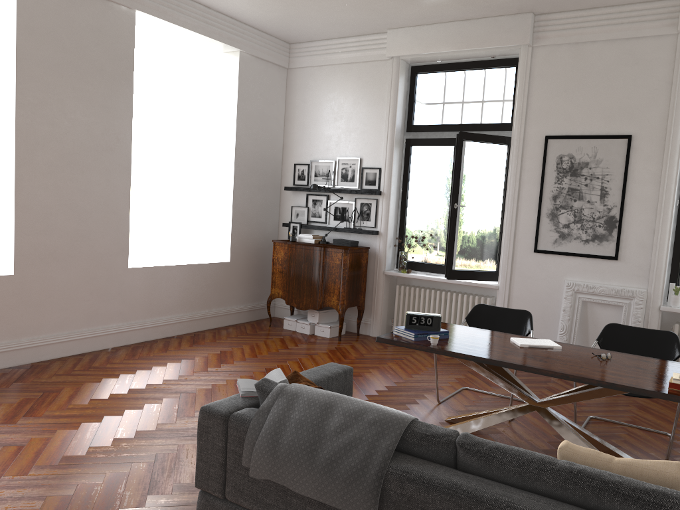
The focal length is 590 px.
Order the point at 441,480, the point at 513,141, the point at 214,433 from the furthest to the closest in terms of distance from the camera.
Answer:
the point at 513,141 → the point at 214,433 → the point at 441,480

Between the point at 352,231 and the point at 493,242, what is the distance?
185cm

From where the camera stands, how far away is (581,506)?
2.22m

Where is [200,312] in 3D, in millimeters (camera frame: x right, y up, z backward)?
(-1800, -577, -7617)

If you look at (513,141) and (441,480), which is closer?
(441,480)

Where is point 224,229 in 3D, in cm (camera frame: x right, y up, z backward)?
(-156, 52, -799)

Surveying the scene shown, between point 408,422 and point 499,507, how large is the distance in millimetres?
540

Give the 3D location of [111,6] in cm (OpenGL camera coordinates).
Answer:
(-235, 269, -606)

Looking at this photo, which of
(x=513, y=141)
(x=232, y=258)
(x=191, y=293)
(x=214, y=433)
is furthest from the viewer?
(x=232, y=258)

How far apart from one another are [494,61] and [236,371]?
4.77m

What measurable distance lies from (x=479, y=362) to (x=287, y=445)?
69.9 inches

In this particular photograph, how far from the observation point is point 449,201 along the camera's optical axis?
7608 mm

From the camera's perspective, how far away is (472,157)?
6976 millimetres

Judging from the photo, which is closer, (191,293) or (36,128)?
(36,128)

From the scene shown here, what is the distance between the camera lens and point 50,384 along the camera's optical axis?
5165mm

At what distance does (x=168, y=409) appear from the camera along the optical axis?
4.74 meters

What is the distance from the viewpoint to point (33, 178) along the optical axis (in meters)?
5.58

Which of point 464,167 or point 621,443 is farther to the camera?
point 464,167

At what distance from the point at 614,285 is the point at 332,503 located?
16.1 ft

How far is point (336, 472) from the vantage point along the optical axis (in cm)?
254

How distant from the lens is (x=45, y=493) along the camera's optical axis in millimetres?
3301

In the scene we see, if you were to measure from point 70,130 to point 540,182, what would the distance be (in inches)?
198

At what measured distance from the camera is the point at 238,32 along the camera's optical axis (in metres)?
7.58
